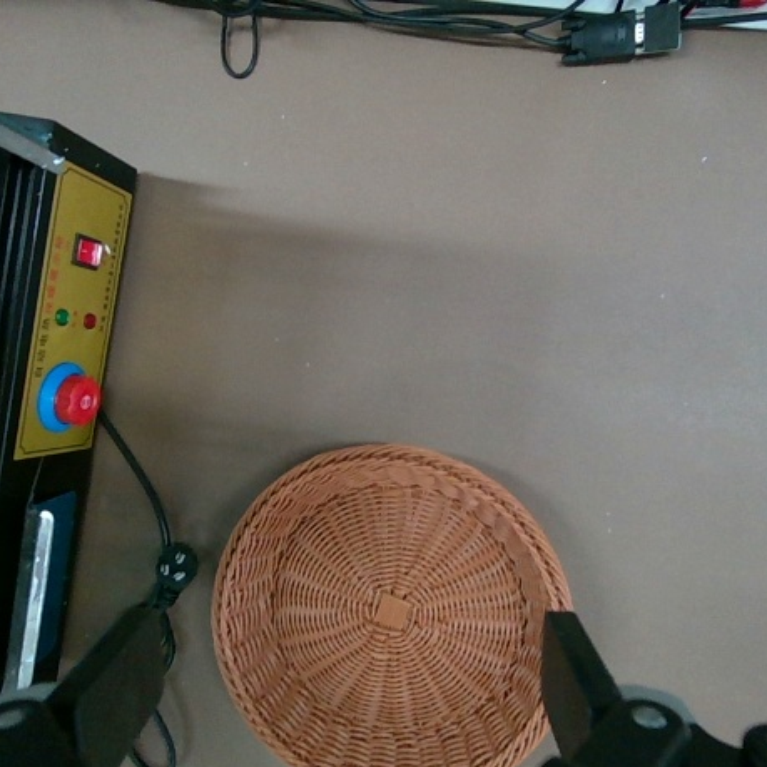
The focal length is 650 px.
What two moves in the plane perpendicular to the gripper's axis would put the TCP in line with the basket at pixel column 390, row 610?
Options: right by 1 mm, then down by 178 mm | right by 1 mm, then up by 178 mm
right by 1 mm, then down by 178 mm
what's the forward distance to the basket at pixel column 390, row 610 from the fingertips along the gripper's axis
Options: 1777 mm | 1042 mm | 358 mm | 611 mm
358 mm
